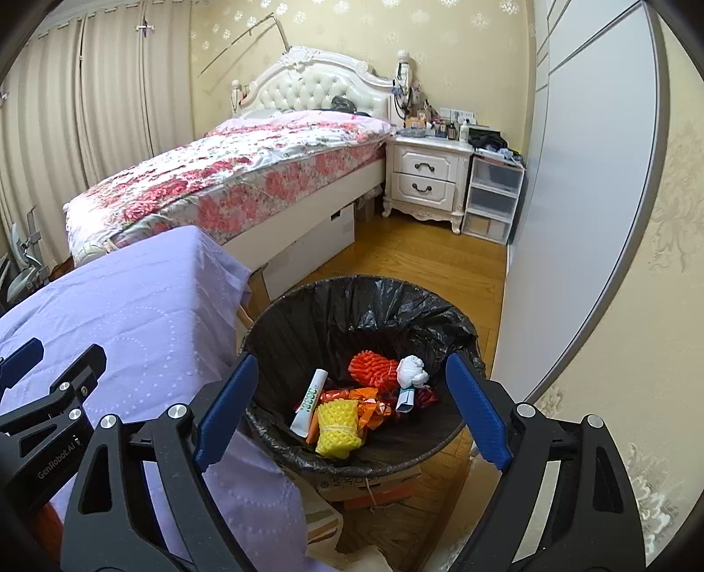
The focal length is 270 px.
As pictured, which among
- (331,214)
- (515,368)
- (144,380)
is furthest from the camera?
(331,214)

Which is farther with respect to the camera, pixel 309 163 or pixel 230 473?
pixel 309 163

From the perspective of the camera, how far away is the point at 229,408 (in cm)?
7.8

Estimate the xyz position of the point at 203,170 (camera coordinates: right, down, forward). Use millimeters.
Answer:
(-467, -351, 700)

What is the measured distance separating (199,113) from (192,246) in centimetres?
326.1

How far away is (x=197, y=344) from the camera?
212 mm

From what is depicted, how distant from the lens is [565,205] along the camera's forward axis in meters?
0.47

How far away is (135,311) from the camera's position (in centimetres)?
22.8

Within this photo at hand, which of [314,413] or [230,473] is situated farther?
[314,413]

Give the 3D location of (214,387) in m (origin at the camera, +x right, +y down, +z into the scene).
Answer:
(-0.047, 0.035, 0.079)

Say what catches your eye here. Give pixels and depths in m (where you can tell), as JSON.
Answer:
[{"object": "orange foam net", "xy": [372, 372]}, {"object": "yellow foam net", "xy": [336, 429]}, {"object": "crumpled white wad", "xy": [412, 372], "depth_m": 0.319}, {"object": "trash bin", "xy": [307, 308], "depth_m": 0.370}, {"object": "white tube", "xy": [309, 403], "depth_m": 0.317}, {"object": "black liner", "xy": [396, 303], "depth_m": 0.367}]

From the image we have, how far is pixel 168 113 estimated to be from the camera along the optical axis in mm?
2013

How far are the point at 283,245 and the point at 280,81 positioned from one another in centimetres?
189.5

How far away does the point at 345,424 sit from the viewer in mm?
269

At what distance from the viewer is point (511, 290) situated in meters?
1.02

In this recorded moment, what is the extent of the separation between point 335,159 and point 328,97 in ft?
3.68

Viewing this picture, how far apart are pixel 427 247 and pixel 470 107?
3.582 feet

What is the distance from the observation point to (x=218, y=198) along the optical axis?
70.4 cm
